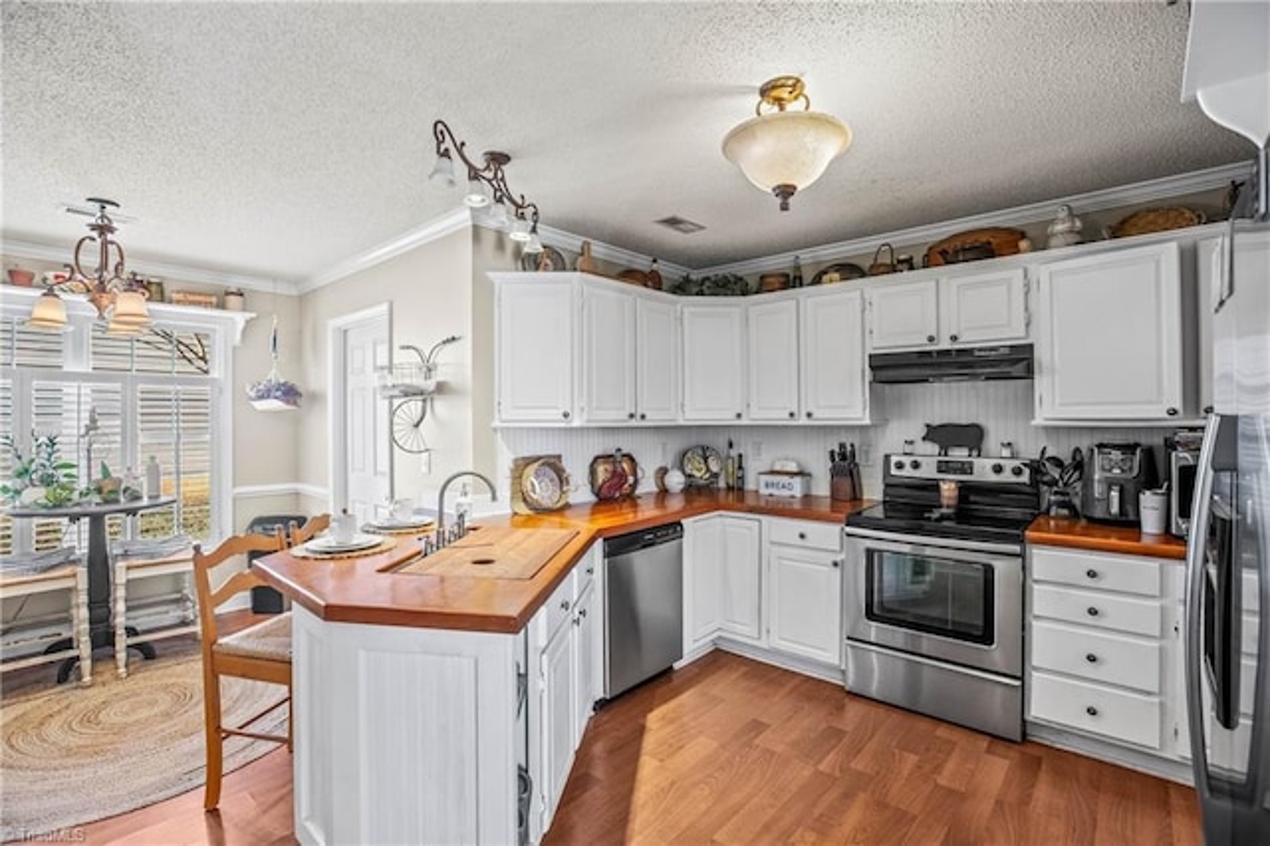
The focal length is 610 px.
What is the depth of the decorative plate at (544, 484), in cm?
348.0
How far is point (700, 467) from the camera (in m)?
4.410
